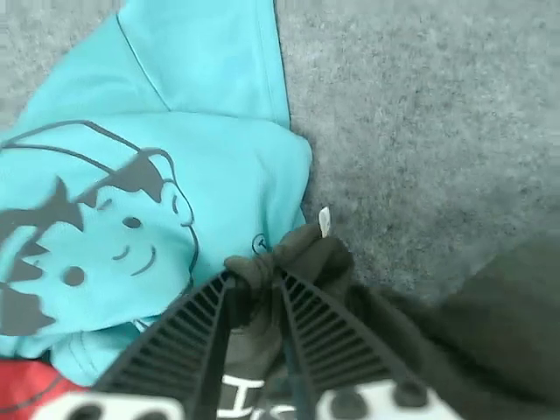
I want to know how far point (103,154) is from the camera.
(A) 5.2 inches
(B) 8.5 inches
(B)
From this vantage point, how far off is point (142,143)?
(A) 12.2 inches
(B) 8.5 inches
(B)
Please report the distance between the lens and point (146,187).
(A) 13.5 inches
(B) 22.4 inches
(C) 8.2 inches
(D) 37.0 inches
(C)
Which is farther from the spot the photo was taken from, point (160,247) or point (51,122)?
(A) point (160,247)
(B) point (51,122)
(B)
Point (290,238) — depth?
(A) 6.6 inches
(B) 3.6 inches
(A)
